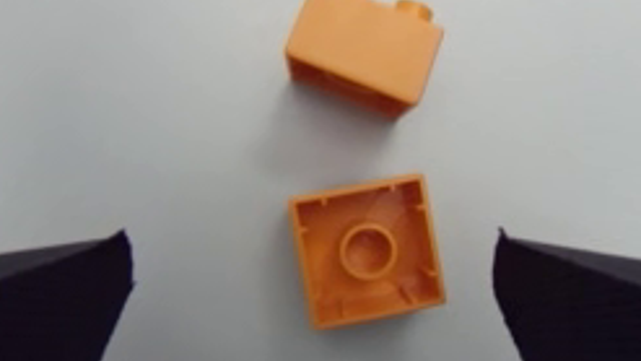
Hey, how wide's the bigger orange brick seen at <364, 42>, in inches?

~0.8 inches.

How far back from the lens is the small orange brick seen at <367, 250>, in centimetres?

~13.7 centimetres.

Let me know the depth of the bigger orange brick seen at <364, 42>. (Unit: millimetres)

~128 millimetres.

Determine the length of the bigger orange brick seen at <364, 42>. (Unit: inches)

~1.2 inches.

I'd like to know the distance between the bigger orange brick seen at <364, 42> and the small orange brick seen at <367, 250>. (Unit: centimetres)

~4.9 centimetres.

